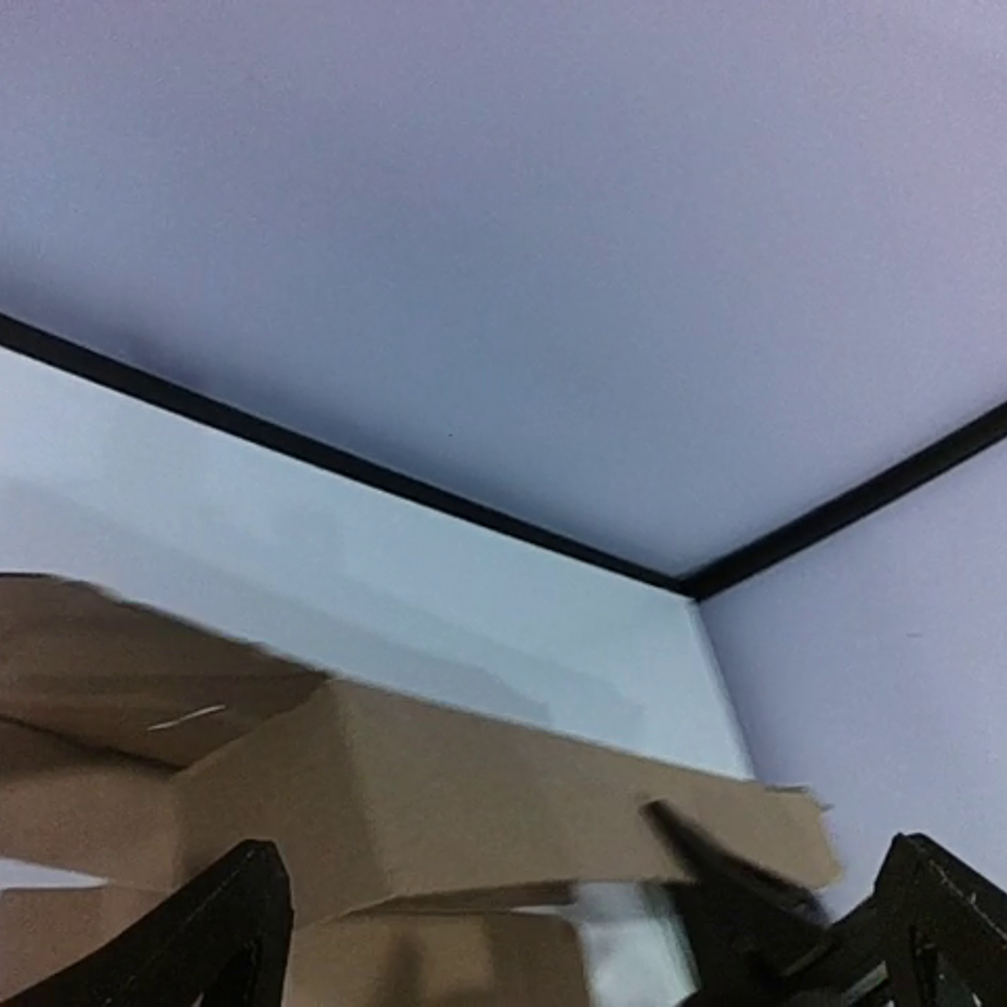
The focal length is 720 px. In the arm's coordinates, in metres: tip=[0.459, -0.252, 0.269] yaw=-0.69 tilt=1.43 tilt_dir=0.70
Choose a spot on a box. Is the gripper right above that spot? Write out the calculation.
Box: at (422, 827)
Spot straight below the gripper: (77, 985)
Error right in the image: about 0.031 m
Error up in the image: about 0.047 m
Image right, in the arm's axes = (cos(yaw), sin(yaw)) = (cos(-0.69), sin(-0.69)) = (0.771, -0.637)
Image up, in the arm's axes = (-sin(yaw), cos(yaw)) = (0.637, 0.771)
Move = error right * image right + error up * image up = 0.031 * (0.771, -0.637) + 0.047 * (0.637, 0.771) = (0.054, 0.016) m
Target = tip + move = (0.459, -0.252) + (0.054, 0.016) = (0.513, -0.236) m
Length of the move = sqrt(0.054^2 + 0.016^2) = 0.056 m
Lined up (within 0.02 m)? 0.056 >= 0.02, so no
